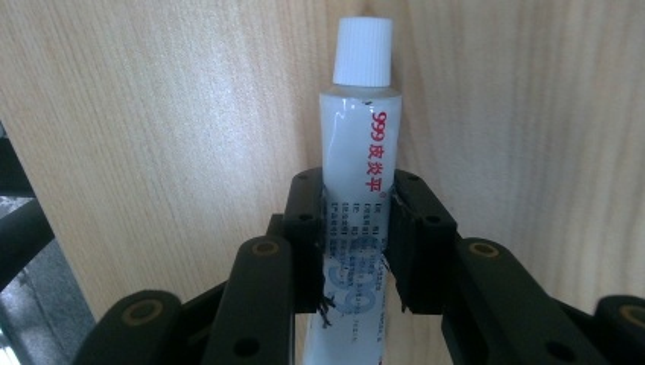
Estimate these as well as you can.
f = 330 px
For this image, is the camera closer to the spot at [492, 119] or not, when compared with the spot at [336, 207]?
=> no
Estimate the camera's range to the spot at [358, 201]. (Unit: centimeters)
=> approximately 8.4 centimeters
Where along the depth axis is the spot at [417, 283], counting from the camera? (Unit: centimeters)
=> approximately 7.7 centimeters
